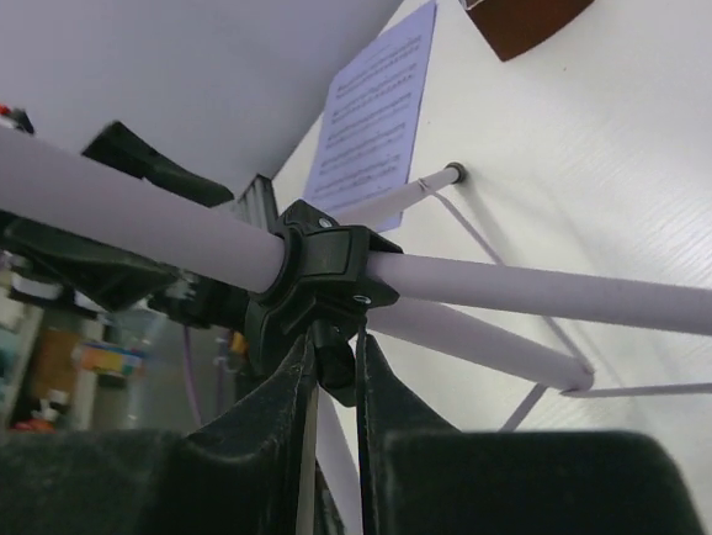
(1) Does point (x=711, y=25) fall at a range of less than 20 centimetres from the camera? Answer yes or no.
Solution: no
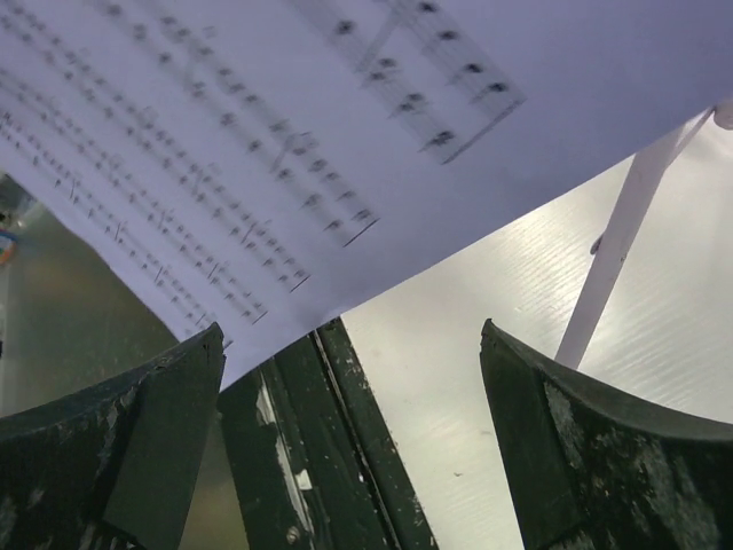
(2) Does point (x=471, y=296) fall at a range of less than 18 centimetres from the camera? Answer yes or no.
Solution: no
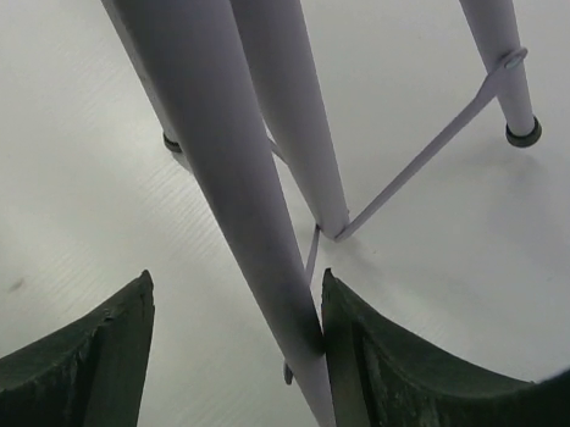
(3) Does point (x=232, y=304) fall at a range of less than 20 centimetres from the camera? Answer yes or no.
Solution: no
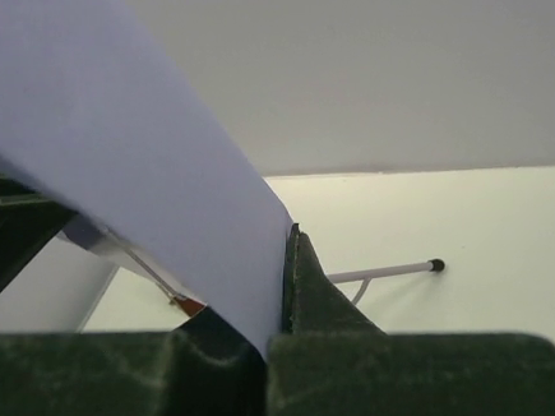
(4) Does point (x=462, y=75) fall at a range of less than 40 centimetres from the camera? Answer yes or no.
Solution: no
